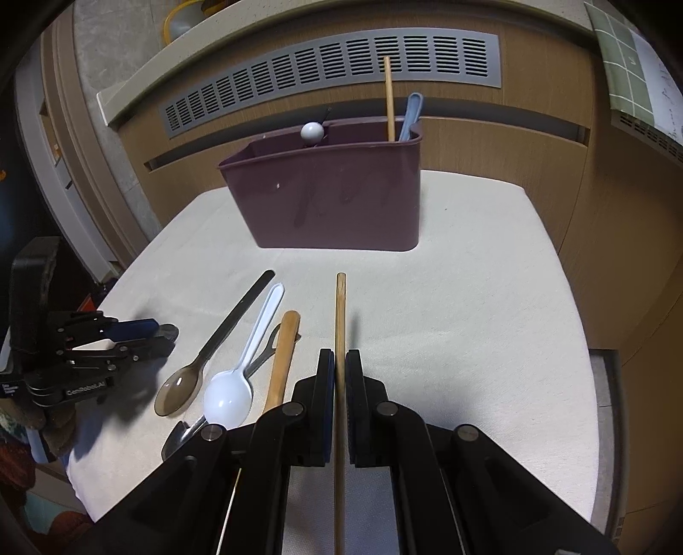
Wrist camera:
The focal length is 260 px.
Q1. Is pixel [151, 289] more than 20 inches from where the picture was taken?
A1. No

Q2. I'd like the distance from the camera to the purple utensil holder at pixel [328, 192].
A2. 8.2 inches

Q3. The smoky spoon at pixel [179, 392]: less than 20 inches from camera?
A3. Yes

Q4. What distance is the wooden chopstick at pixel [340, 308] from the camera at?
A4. 6.0 inches

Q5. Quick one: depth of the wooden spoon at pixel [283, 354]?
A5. 7.0 inches

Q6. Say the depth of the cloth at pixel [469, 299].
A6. 7.4 inches

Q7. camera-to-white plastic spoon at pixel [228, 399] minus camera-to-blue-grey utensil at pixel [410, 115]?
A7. -1.6 inches

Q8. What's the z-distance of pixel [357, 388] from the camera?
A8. 3.5 inches

